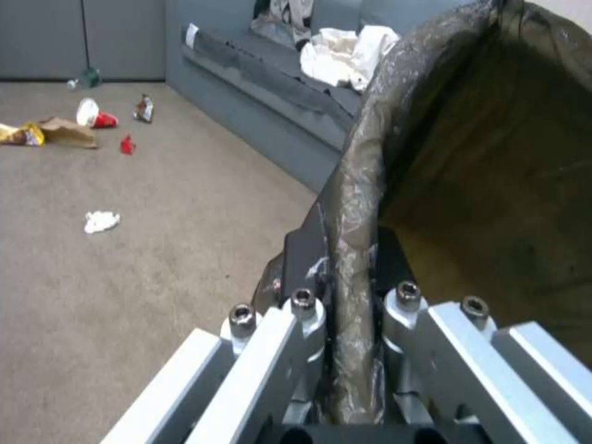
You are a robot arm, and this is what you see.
Distance of the spot at pixel (274, 198) from the lens? Tell me briefly.
Answer:
Looks like 1109mm.
Distance of the spot at pixel (32, 283) from the lens? Tell me briefly.
Answer:
Looks like 631mm.
Distance of the spot at pixel (72, 385) from the lens? Tell me briefly.
Answer:
Looks like 509mm.
Distance of the spot at pixel (158, 293) from the lens? Tell me briefly.
Answer:
Looks like 692mm.
Distance of the spot at pixel (332, 155) from the lens? Tell me briefly.
Answer:
Looks like 1110mm.
